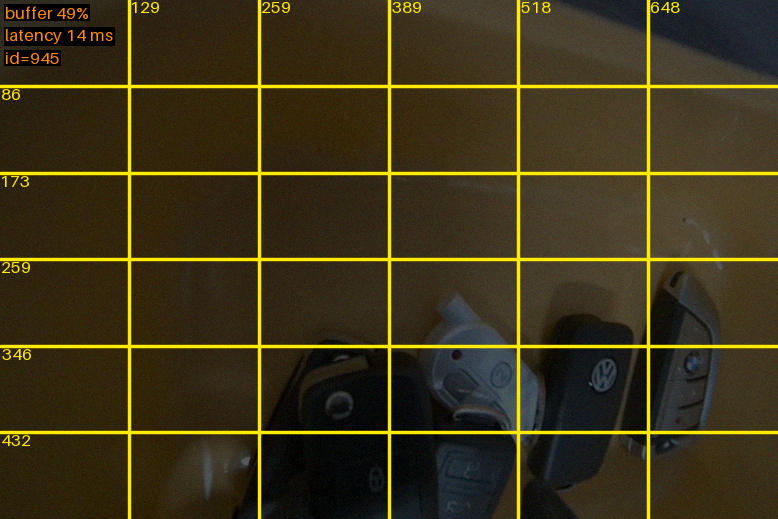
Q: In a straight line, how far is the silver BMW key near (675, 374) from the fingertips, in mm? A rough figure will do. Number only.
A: 124
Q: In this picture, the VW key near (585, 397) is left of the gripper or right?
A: right
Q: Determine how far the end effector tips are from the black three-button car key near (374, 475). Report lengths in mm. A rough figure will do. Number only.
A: 16
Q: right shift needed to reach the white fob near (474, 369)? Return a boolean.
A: True
